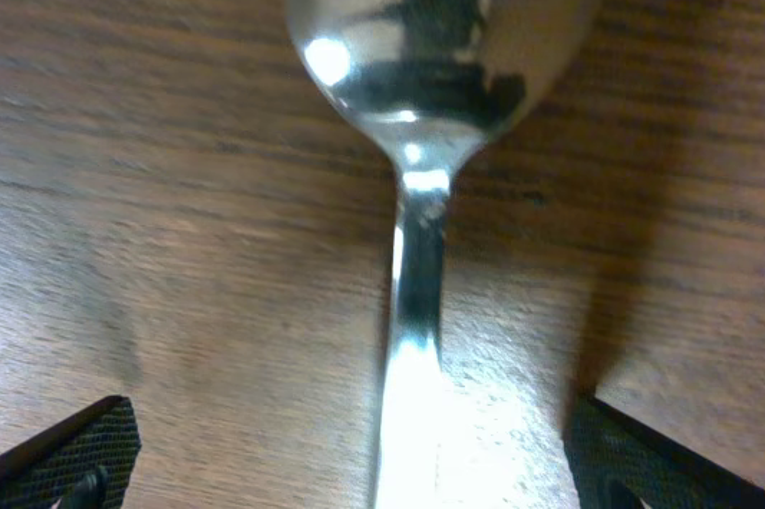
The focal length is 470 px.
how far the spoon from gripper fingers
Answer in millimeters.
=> 69
